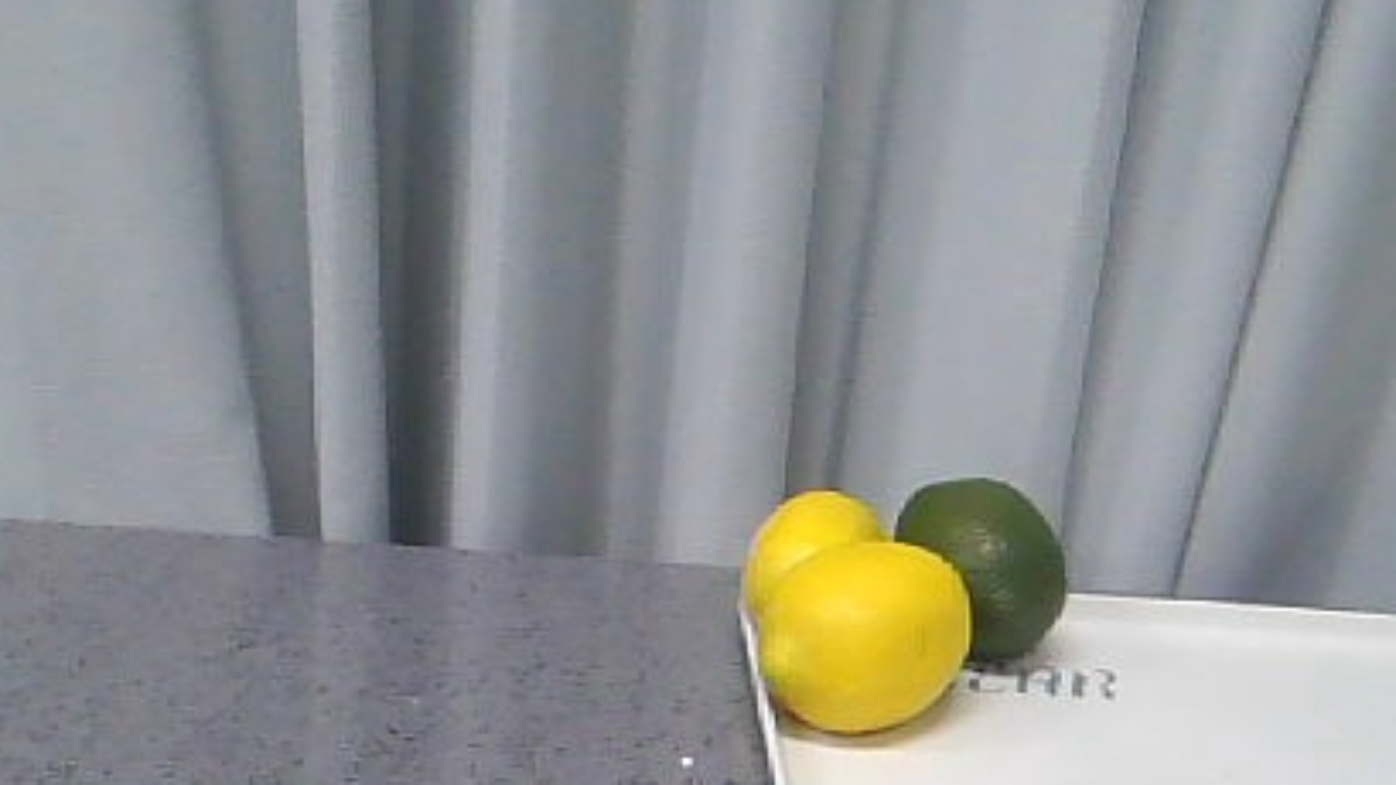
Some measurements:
Pushing it away from the image centre, which direction does the tray near column 1220, row 776 go: left or right? -> right
Would the left arm have the shorter reach to the tray near column 1220, row 776, if arms stood at the photo's left and right edges? -> no
